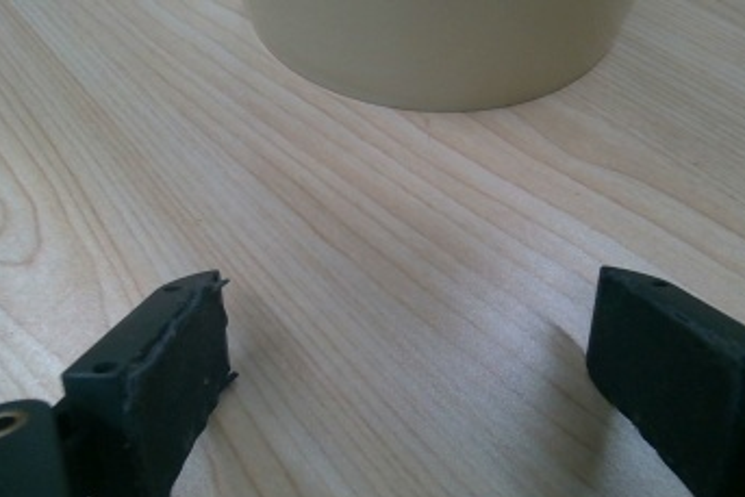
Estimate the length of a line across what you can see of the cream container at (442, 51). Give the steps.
Physical span: about 10.1 cm
Edges: (276, 56), (602, 56)
Span in the image = 602 - 276 = 326 px
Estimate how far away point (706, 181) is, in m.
0.13
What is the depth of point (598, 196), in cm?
12.5
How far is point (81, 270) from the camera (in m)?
0.11
